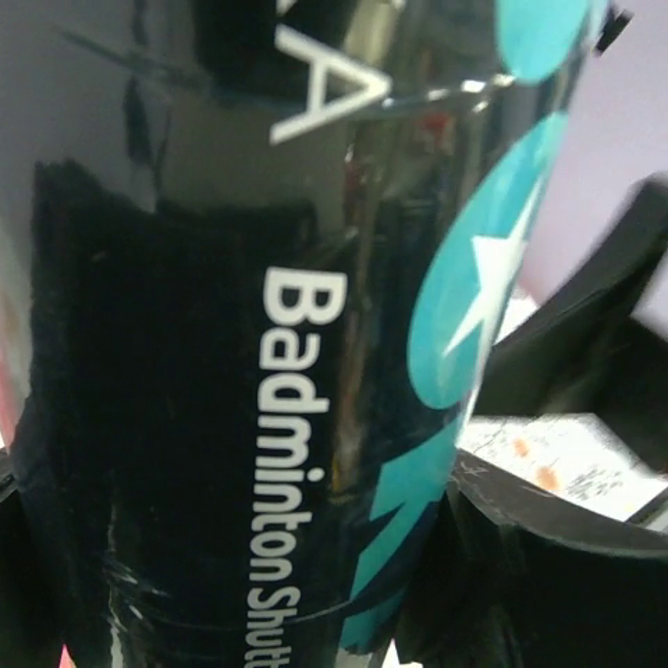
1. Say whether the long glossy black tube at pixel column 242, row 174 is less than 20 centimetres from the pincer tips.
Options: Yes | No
Yes
